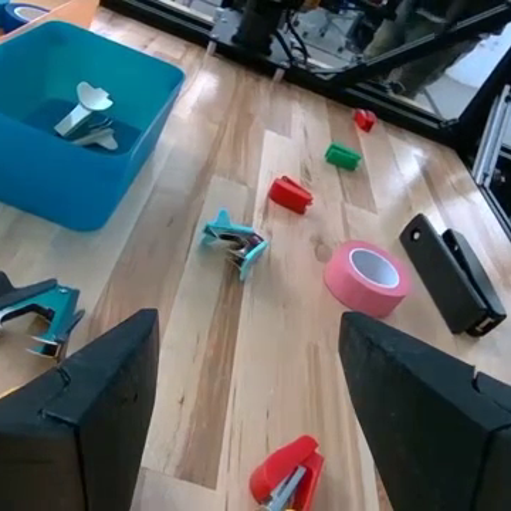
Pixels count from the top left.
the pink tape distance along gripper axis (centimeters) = 23.6
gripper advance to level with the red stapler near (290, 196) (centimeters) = 31.9
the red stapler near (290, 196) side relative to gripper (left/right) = right
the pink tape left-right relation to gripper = right
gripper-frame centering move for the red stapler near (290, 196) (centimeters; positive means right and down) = [6.2, 3.4]
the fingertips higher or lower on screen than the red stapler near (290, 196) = lower
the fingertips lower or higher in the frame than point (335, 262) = lower
